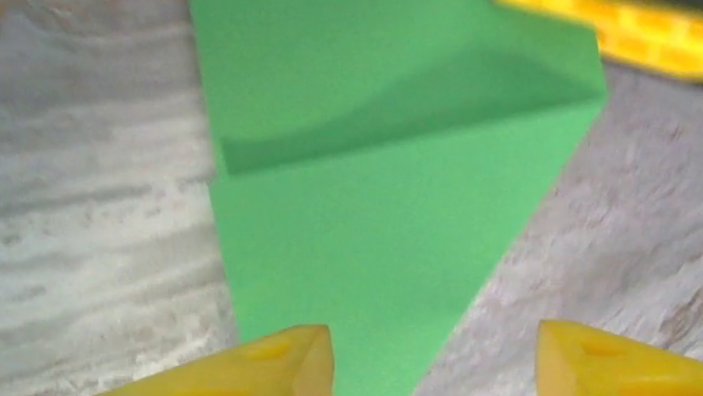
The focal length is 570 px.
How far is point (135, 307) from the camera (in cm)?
12.9
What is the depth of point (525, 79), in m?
0.143
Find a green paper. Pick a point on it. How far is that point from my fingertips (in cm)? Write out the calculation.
Where the fingertips would meet: at (431, 353), depth ≈ 9.3 cm
Green paper: at (398, 115), depth ≈ 14.1 cm
Forward = object depth - fingertip depth = 14.1 - 9.3 = 4.8 cm
Right of the fingertips ≈ -0.8 cm
Down from the fingertips ≈ -4.1 cm
Straight-line distance = sqrt(forward^2 + right^2 + down^2) = sqrt(4.8^2 + (-0.8)^2 + (-4.1)^2) = 6.4 cm
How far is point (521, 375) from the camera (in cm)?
17.4
